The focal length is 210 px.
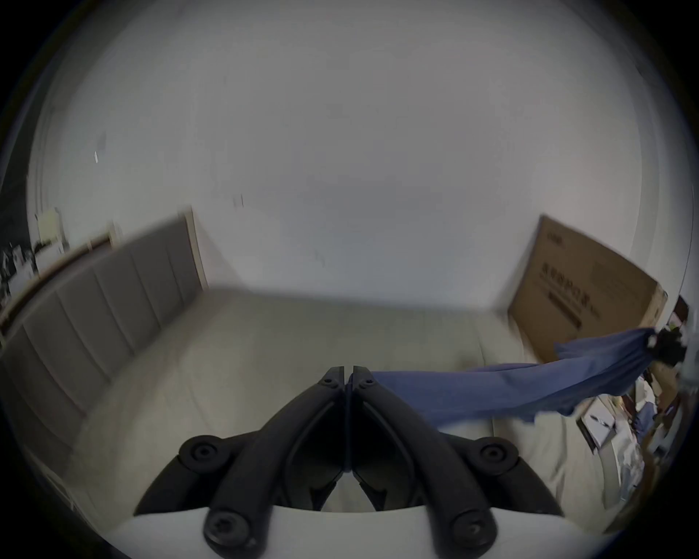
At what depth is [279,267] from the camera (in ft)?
2.679

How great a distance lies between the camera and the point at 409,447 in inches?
1.91

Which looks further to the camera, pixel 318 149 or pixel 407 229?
pixel 407 229

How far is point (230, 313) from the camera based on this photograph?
0.696 metres

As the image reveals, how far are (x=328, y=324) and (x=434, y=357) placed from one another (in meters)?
0.367

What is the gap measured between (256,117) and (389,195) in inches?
22.52

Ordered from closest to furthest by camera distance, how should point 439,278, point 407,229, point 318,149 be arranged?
point 318,149, point 407,229, point 439,278

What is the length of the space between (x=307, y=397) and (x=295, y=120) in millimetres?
782

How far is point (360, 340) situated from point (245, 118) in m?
0.899

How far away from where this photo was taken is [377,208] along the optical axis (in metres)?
0.685

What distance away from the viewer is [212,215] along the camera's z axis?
2.375ft

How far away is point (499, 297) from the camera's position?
2.652ft

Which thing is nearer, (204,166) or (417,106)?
(417,106)

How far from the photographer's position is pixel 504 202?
618mm

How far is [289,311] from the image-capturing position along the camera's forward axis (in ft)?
2.455

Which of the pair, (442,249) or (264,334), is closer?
(264,334)

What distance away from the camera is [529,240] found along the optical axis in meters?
0.669

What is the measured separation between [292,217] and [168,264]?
21.19 inches

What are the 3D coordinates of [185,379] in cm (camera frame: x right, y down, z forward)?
(-45.4, 27.3, 41.0)

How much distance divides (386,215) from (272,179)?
1.417 ft

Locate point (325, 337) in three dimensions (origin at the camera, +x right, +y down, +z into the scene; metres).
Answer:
(-0.077, 0.182, 0.639)

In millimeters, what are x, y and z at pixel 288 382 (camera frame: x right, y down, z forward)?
(-157, 260, 470)

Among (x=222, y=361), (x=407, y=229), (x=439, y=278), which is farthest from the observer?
(x=439, y=278)
